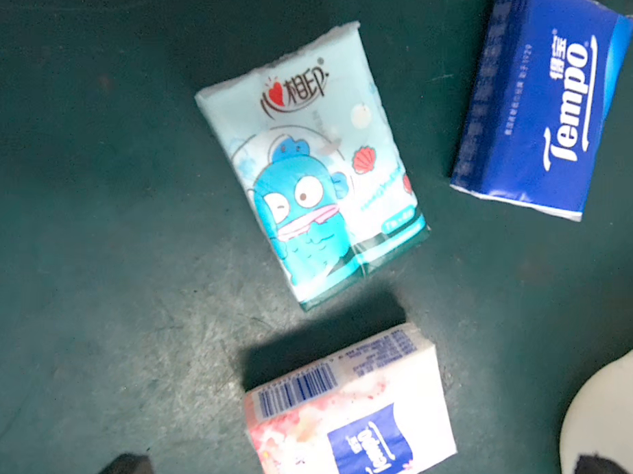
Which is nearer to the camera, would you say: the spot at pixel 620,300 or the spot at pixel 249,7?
The spot at pixel 249,7

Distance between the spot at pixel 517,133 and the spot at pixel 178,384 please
15.1cm

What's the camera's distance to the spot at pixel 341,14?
15.8cm

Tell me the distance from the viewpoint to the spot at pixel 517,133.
15.6cm

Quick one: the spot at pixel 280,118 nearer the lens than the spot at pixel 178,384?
Yes

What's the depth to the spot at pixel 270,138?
13.5cm

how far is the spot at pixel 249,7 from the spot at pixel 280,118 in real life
4.3cm

